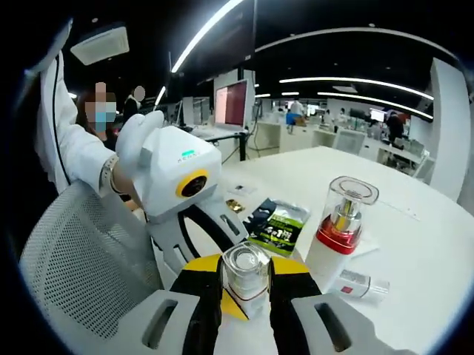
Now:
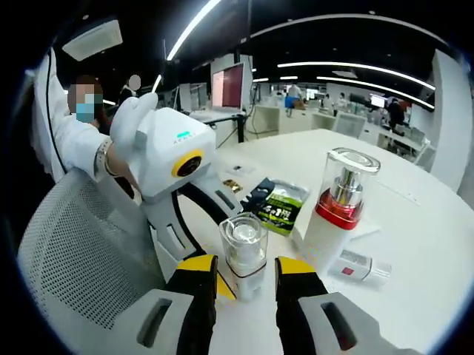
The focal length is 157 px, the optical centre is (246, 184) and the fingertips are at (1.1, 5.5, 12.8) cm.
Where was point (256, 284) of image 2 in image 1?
[258, 304]
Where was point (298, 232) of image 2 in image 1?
[299, 253]
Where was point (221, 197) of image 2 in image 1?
[226, 222]
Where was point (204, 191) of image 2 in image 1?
[209, 215]
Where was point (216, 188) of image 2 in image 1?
[221, 212]
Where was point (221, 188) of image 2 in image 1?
[226, 212]
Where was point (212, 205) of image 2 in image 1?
[217, 230]
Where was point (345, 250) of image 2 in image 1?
[345, 270]
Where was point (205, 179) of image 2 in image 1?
[211, 202]
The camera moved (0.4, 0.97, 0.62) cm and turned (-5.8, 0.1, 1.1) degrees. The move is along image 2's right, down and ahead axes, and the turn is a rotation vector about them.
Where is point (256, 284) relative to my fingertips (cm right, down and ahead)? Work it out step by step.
Match in image 1: (258, 304)
Lens distortion: too large to triangulate
Estimated depth ≈ 13.2 cm
Right of the camera ≈ 1.0 cm
Down from the camera ≈ 9.8 cm
From the fingertips = (right, down, depth) - fingertips = (1.0, 9.8, 13.2) - (1.1, 5.5, 12.8) = (-0.1, 4.3, 0.4) cm
If I closed now, would that point be between the fingertips? no
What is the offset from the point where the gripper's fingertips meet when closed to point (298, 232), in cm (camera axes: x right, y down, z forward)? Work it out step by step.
Match in image 1: (299, 253)
Lens distortion: too large to triangulate
Estimated depth ≈ 20.7 cm
Right of the camera ≈ 7.4 cm
Down from the camera ≈ 6.8 cm
From the fingertips = (right, down, depth) - fingertips = (7.4, 6.8, 20.7) - (1.1, 5.5, 12.8) = (6.3, 1.3, 7.9) cm
If I closed now, would that point be between the fingertips? no
